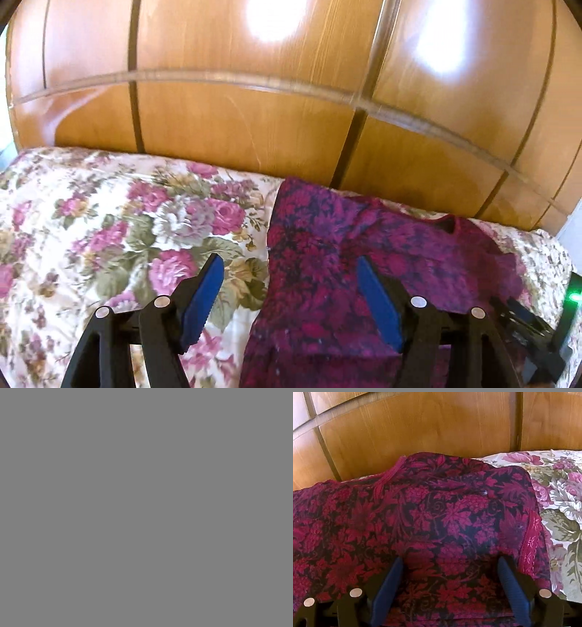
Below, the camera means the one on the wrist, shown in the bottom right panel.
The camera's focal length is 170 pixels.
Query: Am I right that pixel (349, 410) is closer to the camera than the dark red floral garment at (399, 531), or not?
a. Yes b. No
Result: b
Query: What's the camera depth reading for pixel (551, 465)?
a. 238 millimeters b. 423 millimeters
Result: a
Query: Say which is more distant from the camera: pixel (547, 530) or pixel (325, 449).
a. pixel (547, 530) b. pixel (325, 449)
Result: b
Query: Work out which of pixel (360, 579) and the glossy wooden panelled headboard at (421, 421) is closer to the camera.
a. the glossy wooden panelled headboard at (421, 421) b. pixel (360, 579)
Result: b
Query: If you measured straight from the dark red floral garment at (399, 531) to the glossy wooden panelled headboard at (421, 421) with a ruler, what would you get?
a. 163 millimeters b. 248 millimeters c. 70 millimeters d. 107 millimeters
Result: b
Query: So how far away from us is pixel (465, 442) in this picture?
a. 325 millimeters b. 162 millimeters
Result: a
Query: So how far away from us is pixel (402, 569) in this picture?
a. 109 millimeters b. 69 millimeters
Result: a
